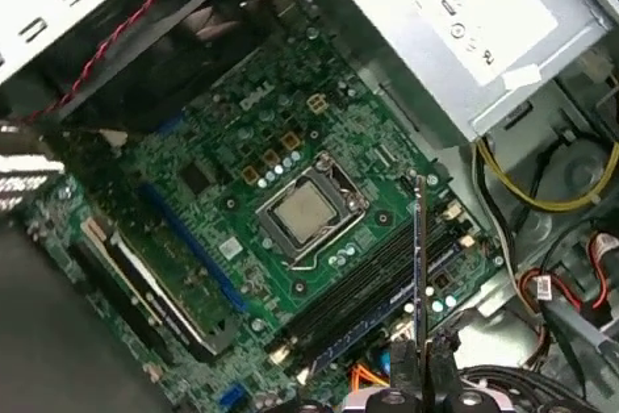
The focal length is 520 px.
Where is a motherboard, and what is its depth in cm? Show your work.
Location: (237, 238)
Edges: (111, 327), (392, 113)
Apparent span = √((392 − 111)² + (327 − 113)²) = 353 px
Physical span ≈ 24.5 cm
Depth = focal length × physical span ÷ apparent span = 520 × 24.5 ÷ 353 = 36.1 cm
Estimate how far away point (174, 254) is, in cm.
32.1
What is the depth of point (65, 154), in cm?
29.7
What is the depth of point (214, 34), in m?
0.267
